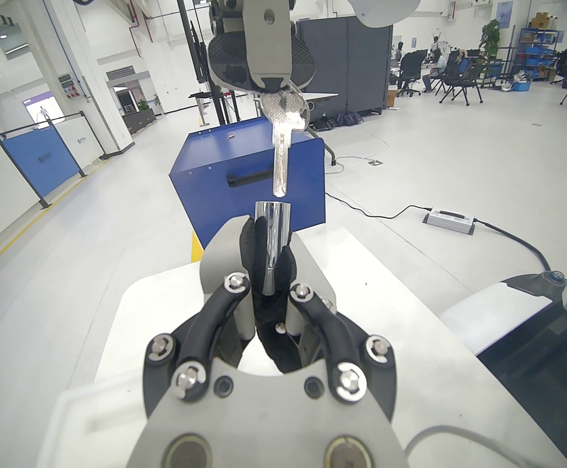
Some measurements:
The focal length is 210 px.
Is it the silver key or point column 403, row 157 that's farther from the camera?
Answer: Point column 403, row 157.
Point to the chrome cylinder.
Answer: column 273, row 235
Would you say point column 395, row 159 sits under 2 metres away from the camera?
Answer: No.
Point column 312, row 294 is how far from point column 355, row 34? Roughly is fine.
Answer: 4.9 metres.
